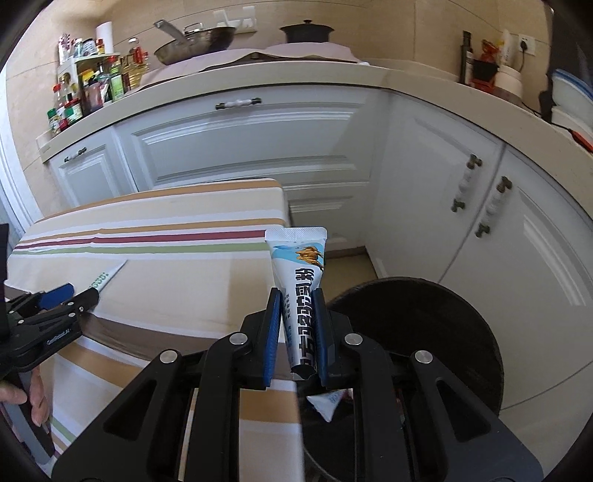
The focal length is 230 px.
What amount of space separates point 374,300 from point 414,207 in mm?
363

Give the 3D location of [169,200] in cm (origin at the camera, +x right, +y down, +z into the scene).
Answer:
(-19.4, -5.8, 30.6)

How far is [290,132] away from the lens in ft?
1.918

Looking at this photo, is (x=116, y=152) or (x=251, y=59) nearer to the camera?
(x=251, y=59)

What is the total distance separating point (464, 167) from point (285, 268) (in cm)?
40.9

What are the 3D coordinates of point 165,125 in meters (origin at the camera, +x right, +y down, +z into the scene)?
(-0.364, -0.313, 0.499)

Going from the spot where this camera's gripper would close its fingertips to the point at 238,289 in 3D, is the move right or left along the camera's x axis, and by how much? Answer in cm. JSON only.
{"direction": "left", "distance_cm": 5.3}

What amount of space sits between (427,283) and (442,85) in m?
0.369

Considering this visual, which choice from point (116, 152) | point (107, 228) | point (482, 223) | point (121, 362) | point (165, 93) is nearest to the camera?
point (121, 362)

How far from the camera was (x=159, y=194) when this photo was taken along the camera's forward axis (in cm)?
32.3

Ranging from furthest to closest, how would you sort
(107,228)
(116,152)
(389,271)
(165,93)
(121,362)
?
(389,271), (116,152), (165,93), (107,228), (121,362)

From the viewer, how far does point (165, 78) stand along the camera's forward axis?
1.529 ft

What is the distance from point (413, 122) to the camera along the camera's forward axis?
462 millimetres

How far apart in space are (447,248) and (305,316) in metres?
0.453

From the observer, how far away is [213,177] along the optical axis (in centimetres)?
64.3

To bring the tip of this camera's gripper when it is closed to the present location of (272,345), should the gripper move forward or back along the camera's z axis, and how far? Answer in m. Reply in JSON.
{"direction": "back", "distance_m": 0.048}

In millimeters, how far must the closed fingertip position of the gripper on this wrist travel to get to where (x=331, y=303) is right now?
133

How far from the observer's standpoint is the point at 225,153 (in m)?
0.596

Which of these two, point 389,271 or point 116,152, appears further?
point 389,271

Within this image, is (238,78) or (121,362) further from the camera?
(238,78)

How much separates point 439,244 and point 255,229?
41.8cm

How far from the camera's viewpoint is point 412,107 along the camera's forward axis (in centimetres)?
44.8

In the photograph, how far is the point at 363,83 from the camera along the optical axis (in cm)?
48.4

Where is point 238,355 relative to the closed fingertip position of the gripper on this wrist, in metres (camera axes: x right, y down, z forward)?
(-0.022, 0.004, -0.058)

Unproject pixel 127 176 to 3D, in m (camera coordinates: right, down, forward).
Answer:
(-0.546, -0.202, 0.566)

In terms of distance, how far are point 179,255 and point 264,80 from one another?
0.470 metres

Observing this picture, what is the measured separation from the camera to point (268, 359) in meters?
0.073
